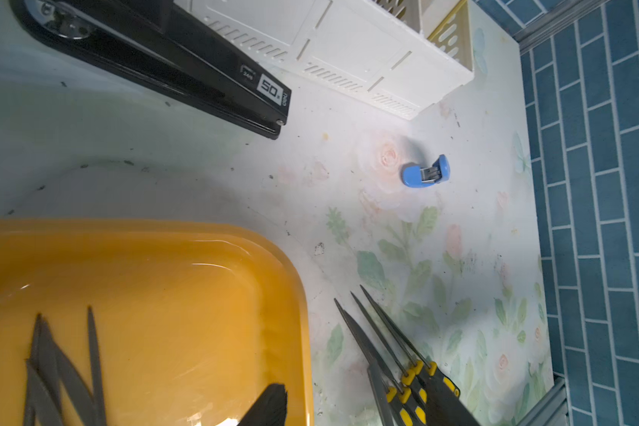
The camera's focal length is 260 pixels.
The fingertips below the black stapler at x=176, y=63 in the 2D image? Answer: yes
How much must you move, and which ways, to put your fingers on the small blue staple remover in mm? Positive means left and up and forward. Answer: (-91, +10, +263)
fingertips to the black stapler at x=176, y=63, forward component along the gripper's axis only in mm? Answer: 125
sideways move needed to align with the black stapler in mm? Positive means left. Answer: +110
